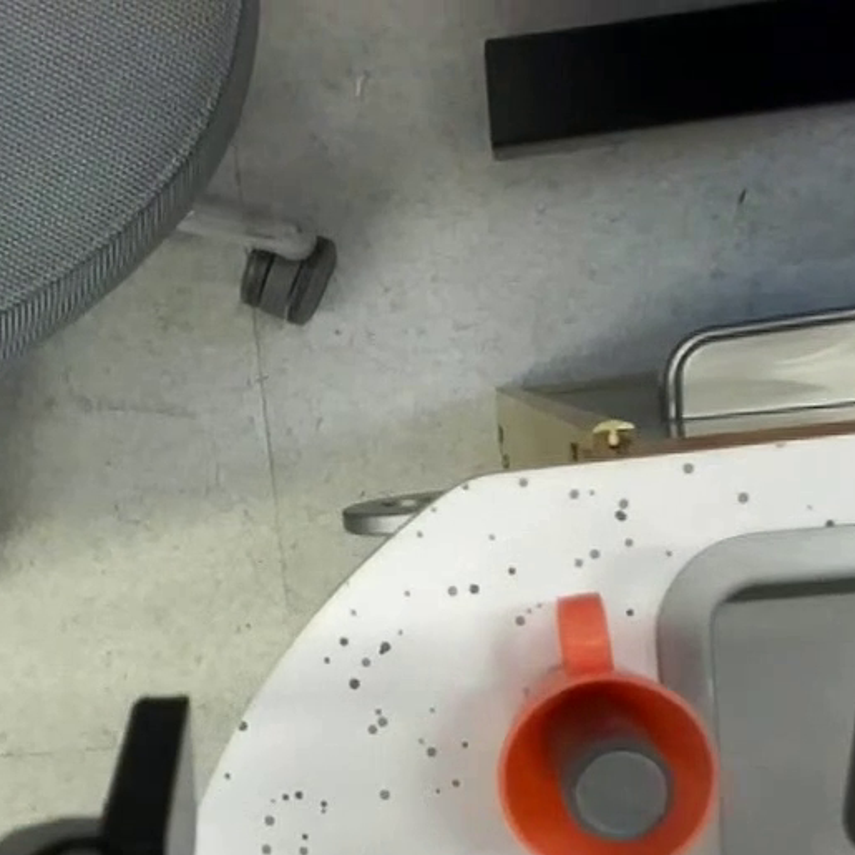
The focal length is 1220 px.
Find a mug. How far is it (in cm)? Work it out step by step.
Position in the image: (535, 797)
Edge pixels: (507, 822), (667, 690)
Size in pixels = sqrt((667 - 507)**2 + (822 - 690)**2) = 207 px
Actual size ~ 5.4 cm
Distance from the camera = focal length * actual size / size in pixels = 1220 * 5.4 / 207 = 31.8 cm
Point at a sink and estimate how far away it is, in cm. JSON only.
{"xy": [829, 716], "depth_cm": 41.5}
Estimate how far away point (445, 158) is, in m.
0.861
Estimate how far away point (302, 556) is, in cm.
92.2
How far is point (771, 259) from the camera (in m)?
0.849
